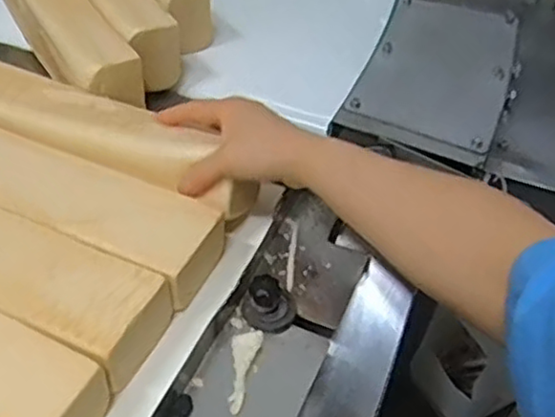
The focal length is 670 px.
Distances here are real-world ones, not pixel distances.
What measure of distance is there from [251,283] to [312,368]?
0.08 meters

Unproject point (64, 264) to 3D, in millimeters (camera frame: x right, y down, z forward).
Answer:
(-153, 41, 470)

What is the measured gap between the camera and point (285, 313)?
506mm

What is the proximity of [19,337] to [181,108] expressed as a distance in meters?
0.24

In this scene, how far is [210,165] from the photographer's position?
0.52 m

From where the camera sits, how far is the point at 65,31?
64.8 cm

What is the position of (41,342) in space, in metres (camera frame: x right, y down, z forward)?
(-0.155, 0.089, 0.427)

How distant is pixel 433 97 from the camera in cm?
65.8

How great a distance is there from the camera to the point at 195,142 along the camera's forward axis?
0.54m

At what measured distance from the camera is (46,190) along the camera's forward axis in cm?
52.1

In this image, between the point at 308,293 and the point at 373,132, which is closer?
the point at 308,293

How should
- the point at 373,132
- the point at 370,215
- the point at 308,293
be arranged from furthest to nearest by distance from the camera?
the point at 373,132
the point at 308,293
the point at 370,215

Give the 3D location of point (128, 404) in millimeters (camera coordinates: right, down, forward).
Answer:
(-106, 139, 460)

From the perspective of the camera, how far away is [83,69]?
61.7 cm

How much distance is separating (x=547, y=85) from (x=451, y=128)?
11.34 inches

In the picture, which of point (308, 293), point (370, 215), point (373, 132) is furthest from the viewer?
point (373, 132)

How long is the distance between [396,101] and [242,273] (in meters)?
0.25

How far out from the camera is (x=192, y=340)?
47.3cm

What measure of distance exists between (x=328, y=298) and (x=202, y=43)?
1.224 feet

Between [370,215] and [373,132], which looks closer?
[370,215]

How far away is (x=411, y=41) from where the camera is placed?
72.9 cm

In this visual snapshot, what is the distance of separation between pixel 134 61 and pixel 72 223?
189 mm
